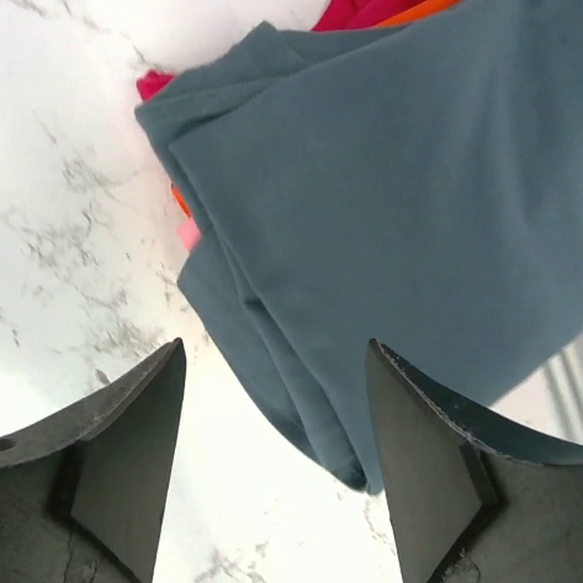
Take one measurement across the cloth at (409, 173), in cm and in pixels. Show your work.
Actual size: about 21.7 cm
Edges: (303, 32), (547, 357)
Size in pixels = sqrt((547 - 303)^2 + (357 - 32)^2) = 406 px
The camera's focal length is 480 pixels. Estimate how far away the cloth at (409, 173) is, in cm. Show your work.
Distance from the camera = focal length * actual size / size in pixels = 480 * 21.7 / 406 = 25.7 cm
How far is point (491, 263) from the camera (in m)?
0.24
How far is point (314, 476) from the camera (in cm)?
32.2
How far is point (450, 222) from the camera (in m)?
0.24
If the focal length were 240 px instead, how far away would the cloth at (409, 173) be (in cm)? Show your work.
Distance from the camera = focal length * actual size / size in pixels = 240 * 21.7 / 406 = 12.8 cm
